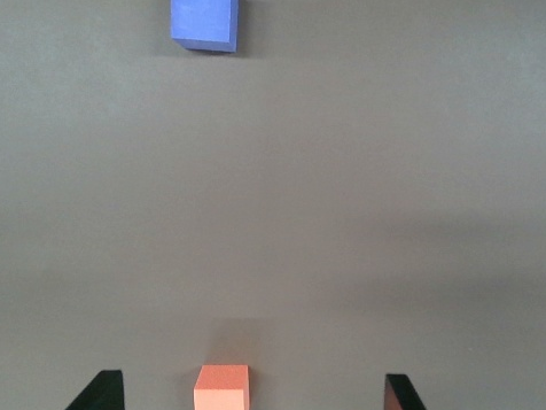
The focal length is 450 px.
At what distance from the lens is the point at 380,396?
58.6 centimetres

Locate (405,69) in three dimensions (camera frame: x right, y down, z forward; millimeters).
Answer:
(153, -156, 510)

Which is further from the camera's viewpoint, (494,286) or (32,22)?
(494,286)

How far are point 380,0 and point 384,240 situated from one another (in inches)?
10.94

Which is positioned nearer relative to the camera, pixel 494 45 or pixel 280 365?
pixel 494 45

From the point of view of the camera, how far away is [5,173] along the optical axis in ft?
1.78

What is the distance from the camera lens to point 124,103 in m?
0.53

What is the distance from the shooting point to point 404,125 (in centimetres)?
52.2

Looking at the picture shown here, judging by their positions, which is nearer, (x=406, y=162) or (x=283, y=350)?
(x=406, y=162)

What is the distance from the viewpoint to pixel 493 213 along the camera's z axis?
537mm

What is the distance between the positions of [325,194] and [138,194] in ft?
0.74

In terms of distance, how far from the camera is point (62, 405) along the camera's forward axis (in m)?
0.60

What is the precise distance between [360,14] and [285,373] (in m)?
0.45

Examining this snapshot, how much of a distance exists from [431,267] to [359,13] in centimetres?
31.5

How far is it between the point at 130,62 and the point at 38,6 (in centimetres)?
11.6

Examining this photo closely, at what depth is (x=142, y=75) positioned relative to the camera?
20.44 inches

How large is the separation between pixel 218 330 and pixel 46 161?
29.6cm

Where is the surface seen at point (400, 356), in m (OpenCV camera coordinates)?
(0.169, 0.200, 0.574)

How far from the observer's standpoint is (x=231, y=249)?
1.817 ft

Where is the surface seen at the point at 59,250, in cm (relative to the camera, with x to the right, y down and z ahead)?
(-26.7, 5.8, 55.9)

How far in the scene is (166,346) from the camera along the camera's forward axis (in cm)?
57.9
